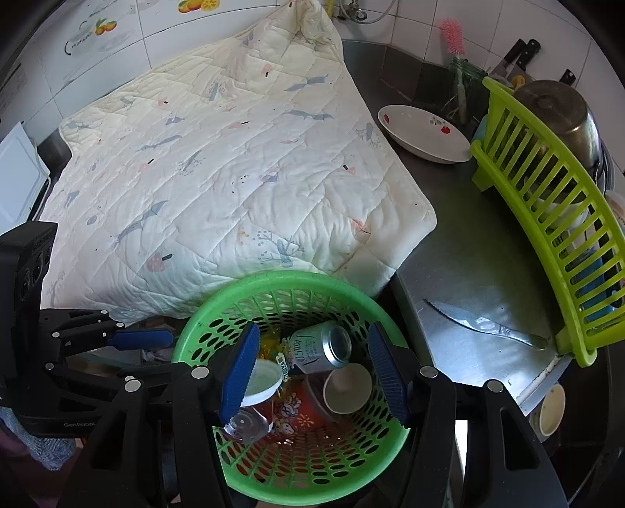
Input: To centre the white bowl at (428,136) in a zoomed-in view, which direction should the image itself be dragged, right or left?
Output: left
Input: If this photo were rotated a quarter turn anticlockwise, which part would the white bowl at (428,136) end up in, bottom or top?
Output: top
